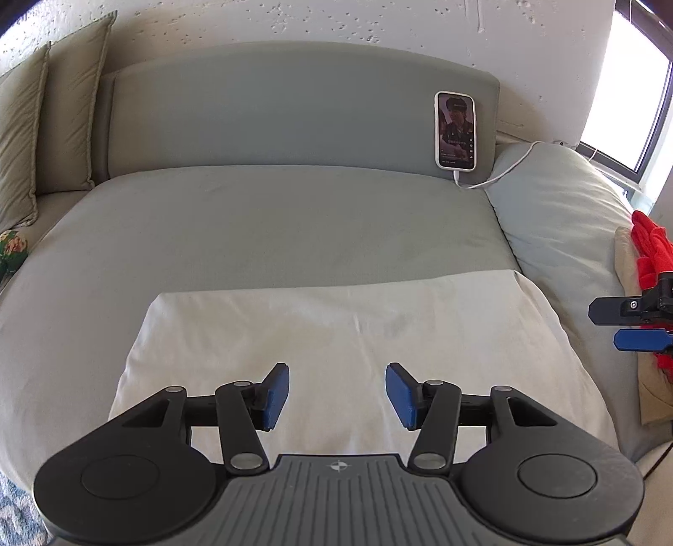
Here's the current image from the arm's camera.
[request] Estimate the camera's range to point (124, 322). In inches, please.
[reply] approximately 9.7 inches
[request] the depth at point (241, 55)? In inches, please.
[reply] approximately 17.7 inches
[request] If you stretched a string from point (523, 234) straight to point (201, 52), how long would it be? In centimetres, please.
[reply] approximately 69.1 centimetres
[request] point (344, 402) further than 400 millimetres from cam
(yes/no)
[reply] no
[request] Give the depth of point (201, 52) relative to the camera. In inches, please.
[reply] approximately 17.5 inches
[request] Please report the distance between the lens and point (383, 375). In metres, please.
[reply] approximately 0.231 metres
